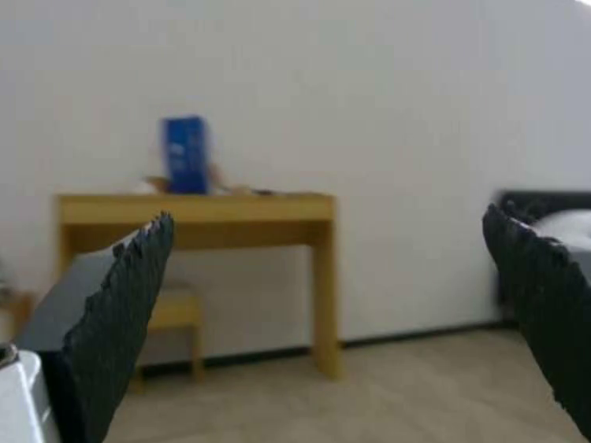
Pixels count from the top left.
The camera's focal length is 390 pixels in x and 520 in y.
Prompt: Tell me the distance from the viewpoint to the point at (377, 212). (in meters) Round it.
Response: Looks like 2.66 m.

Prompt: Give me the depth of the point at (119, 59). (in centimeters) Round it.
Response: It's 217 cm away.

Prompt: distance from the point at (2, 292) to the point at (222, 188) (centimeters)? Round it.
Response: Around 102 cm.

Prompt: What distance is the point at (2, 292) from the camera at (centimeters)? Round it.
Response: I'd say 158 cm.

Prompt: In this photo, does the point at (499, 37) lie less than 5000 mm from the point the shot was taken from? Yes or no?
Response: Yes

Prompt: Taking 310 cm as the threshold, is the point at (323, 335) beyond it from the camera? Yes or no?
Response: No

